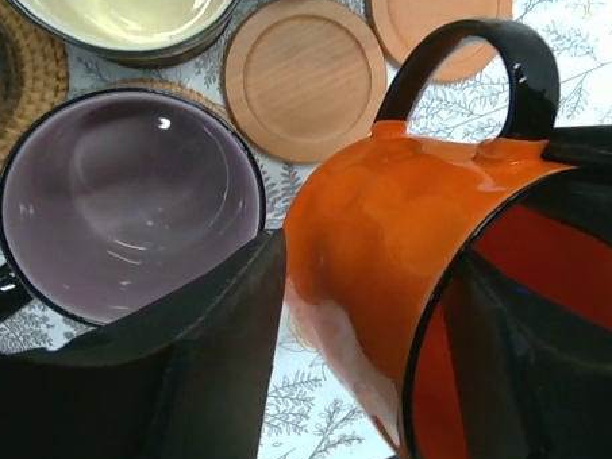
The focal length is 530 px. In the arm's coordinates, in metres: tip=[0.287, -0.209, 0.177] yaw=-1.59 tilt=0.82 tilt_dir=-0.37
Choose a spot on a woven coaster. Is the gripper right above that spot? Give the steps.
Woven coaster: pixel (39, 54)
Where the gripper would land: (361, 244)
Offset right in the image ≈ -0.107 m
Offset up in the image ≈ 0.065 m
Image right, in the arm's axes = (cos(yaw), sin(yaw)) = (cos(-1.59), sin(-1.59)) = (-0.019, -1.000)
Image up, in the arm's axes = (-sin(yaw), cos(yaw)) = (1.000, -0.019)
Move = offset right × image right + offset up × image up = -0.107 × (-0.019, -1.000) + 0.065 × (1.000, -0.019) = (0.067, 0.106) m
New position = tip + move = (0.287, -0.209) + (0.067, 0.106) = (0.354, -0.103) m
Length of the move = √(0.067² + 0.106²) = 0.125 m
Lined up (within 0.02 m)? 0.125 ≥ 0.02, so no
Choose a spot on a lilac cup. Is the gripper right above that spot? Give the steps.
Lilac cup: pixel (129, 192)
Where the gripper would land: (361, 244)
Offset right in the image ≈ -0.071 m
Offset up in the image ≈ -0.001 m
Image right, in the arm's axes = (cos(yaw), sin(yaw)) = (cos(-1.59), sin(-1.59)) = (-0.019, -1.000)
Image up, in the arm's axes = (-sin(yaw), cos(yaw)) = (1.000, -0.019)
Move = offset right × image right + offset up × image up = -0.071 × (-0.019, -1.000) + (-0.001) × (1.000, -0.019) = (0.000, 0.071) m
New position = tip + move = (0.287, -0.209) + (0.000, 0.071) = (0.287, -0.138) m
Length of the move = √(0.000² + 0.071²) = 0.071 m
Lined up (within 0.02 m)? 0.071 ≥ 0.02, so no
